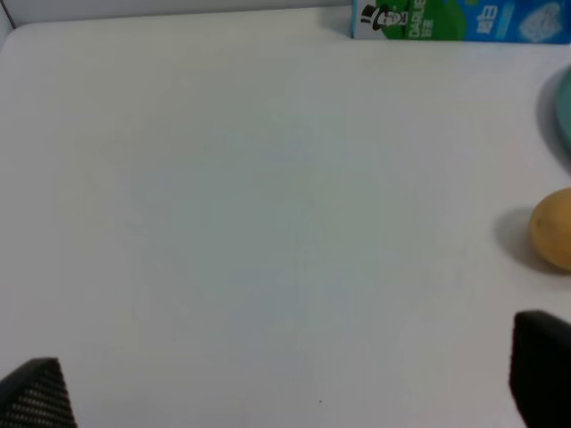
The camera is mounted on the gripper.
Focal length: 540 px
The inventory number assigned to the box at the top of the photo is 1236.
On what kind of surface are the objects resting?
The objects are resting on a smooth white surface.

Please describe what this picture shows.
The picture shows a mostly empty white surface with a blue and green box at the top, a tan rounded object and part of a teal object at the right edge, and two dark gripper fingers in the lower corners.

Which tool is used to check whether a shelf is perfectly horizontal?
A spirit level is used to check whether a shelf is horizontal.

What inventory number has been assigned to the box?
The box has been assigned inventory number 1236.

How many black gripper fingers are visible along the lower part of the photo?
Two black gripper fingers are visible.

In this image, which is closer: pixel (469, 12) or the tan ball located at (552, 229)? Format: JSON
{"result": "tan ball located at (552, 229)"}

